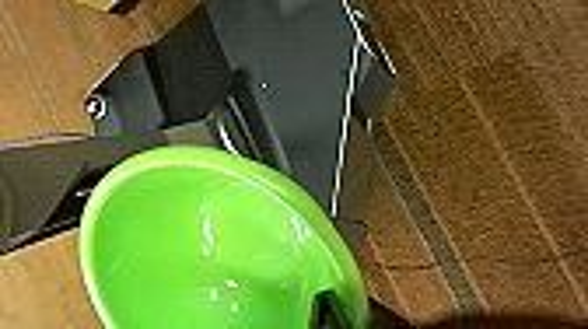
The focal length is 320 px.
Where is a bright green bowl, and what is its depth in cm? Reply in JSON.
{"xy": [211, 250], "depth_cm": 17.3}
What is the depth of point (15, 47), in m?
1.331
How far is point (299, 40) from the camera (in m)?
0.516
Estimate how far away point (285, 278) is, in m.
0.161
